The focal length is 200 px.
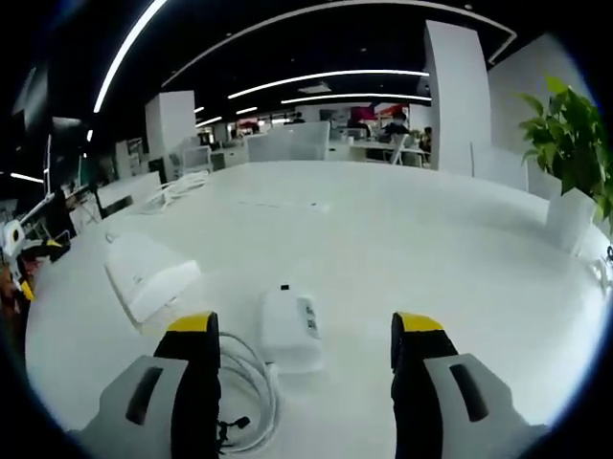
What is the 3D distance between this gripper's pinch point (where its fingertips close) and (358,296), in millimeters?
48

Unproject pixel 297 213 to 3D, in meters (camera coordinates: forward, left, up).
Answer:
(0.338, 0.014, 0.025)

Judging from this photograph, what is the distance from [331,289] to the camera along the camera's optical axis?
175 millimetres

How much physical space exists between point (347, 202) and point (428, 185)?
290mm

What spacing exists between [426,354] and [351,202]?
330 millimetres

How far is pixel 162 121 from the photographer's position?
2970mm

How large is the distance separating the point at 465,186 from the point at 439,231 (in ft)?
1.269

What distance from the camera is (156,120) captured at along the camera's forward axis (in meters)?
2.982

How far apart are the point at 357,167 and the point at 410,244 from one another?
21.37 inches

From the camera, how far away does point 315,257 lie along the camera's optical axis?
0.221 meters

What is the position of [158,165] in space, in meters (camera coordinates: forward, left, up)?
(3.024, 2.850, 1.214)

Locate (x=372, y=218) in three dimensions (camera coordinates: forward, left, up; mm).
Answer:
(303, -102, 16)

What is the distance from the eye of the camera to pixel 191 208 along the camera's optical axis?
0.414m

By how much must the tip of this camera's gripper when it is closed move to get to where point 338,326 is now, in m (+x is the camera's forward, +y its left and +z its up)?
(0.009, -0.013, -0.018)

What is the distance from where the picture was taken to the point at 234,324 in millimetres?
141

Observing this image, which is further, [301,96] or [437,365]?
[301,96]

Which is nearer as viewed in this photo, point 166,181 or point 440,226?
point 440,226

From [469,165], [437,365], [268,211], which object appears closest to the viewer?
[437,365]

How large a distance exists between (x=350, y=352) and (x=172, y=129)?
4767 mm

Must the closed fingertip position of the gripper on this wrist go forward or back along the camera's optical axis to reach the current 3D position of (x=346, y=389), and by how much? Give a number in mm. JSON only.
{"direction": "back", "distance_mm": 37}

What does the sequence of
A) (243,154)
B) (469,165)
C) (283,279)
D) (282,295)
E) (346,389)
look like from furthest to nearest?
(243,154) > (469,165) > (283,279) > (282,295) > (346,389)

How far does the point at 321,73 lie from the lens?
3.378 m

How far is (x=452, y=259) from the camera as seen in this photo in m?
0.189

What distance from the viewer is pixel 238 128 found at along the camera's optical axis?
4426 millimetres

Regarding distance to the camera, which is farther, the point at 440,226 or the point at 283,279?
the point at 440,226

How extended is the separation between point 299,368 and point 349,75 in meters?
4.972

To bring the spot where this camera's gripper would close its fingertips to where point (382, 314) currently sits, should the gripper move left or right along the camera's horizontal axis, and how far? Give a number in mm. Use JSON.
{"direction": "right", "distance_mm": 49}
